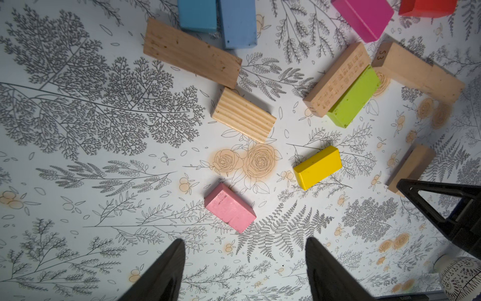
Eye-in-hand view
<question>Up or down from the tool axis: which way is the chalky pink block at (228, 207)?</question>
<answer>The gripper should go down.</answer>
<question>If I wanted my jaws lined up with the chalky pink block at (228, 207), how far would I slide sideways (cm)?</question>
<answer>About 1.6 centimeters to the left.</answer>
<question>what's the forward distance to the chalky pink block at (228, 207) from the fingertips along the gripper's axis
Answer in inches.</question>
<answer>3.2 inches ahead.</answer>
